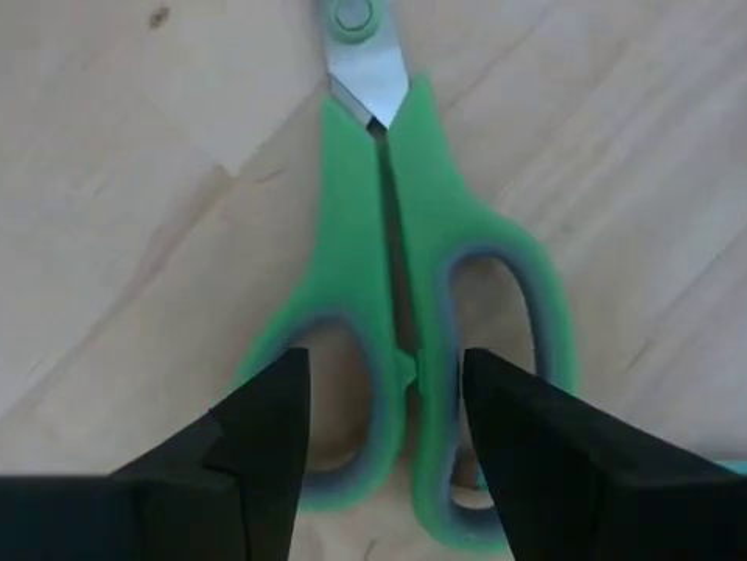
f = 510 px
what in-plane offset gets the end effector aligned with the green scissors in the wrist cam view
Answer in cm.
Answer: right 1.3 cm, up 3.1 cm
Say the depth of the green scissors. Answer in cm.
Answer: 10.4 cm
